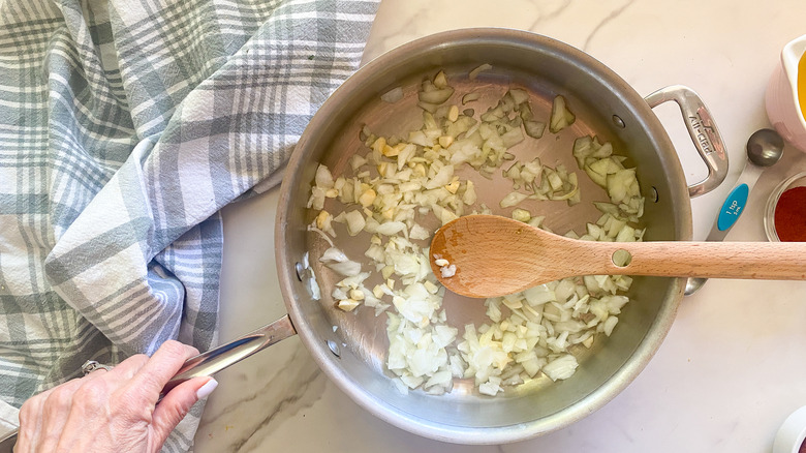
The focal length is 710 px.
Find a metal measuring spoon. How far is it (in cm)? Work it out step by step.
Position in the image: (739, 193)
Endpoints: (687, 295), (772, 129)
Apparent size = √((772 - 687)² + (295 - 129)²) = 186 px
Physical size ≈ 12.9 cm
Distance from the camera = focal length · physical size / apparent size = 710 · 12.9 / 186 = 49.2 cm
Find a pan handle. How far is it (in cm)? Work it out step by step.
Position in the image: (233, 352)
Endpoints: (162, 388), (291, 324)
Apparent size = √((291 - 162)² + (388 - 324)²) = 144 px
Physical size ≈ 8.8 cm
Distance from the camera = focal length · physical size / apparent size = 710 · 8.8 / 144 = 43.4 cm
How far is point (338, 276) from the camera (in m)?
0.521
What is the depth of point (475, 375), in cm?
50.9
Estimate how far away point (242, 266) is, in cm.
50.8
